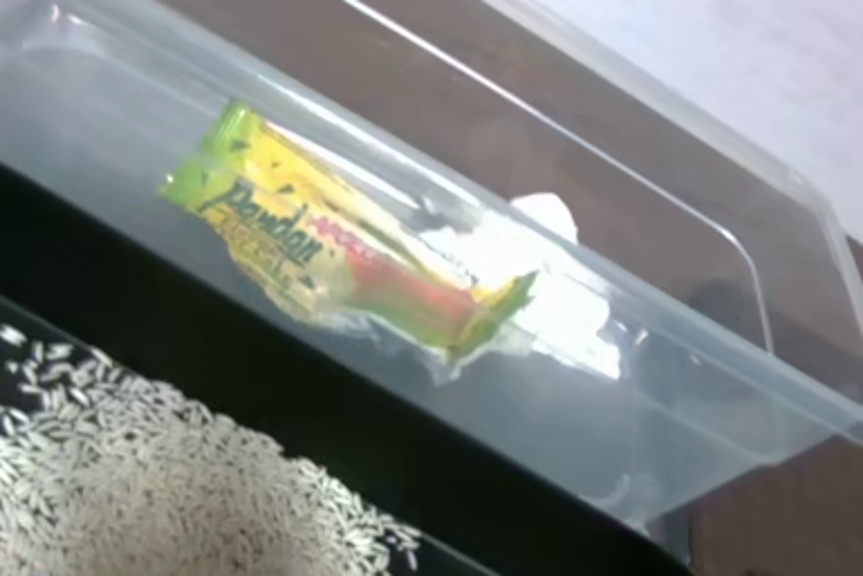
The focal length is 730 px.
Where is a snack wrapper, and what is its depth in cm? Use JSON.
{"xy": [323, 247], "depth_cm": 21.5}
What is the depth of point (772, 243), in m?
0.285
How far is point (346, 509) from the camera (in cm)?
22.4
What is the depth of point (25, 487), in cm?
18.7
